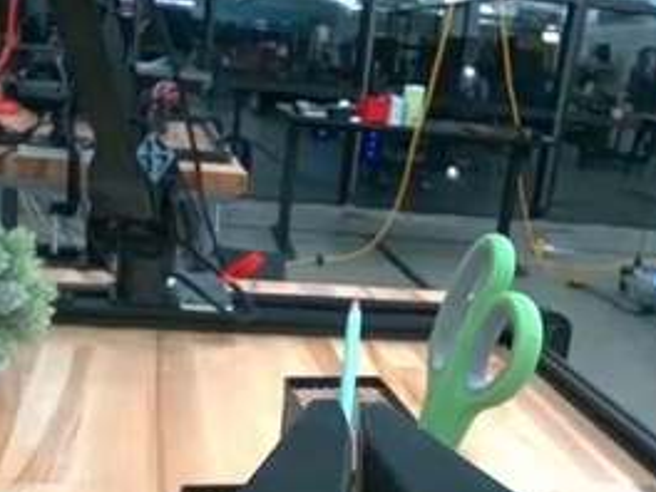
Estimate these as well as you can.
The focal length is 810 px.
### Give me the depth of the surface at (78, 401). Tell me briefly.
Roughly 58 cm from the viewpoint.

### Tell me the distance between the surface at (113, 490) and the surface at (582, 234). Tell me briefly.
Around 475 cm.

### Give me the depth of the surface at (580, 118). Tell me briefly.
Maybe 471 cm.

